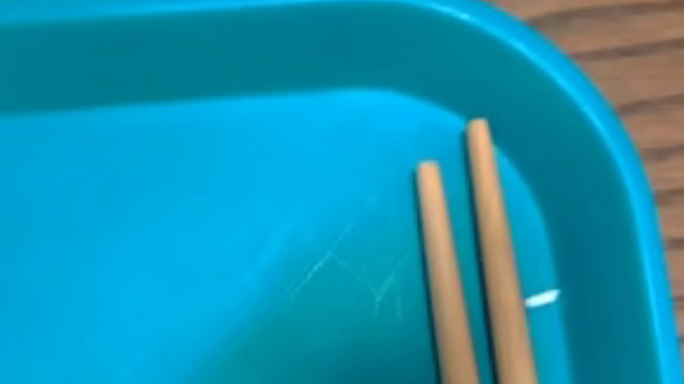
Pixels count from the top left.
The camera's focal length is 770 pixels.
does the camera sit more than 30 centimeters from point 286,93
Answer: no
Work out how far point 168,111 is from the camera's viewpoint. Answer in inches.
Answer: 5.6 inches
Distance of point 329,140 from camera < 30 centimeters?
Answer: yes
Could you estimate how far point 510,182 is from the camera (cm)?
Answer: 14.0 centimeters
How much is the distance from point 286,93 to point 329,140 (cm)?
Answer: 1.2 centimeters
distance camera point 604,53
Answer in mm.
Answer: 152 millimeters
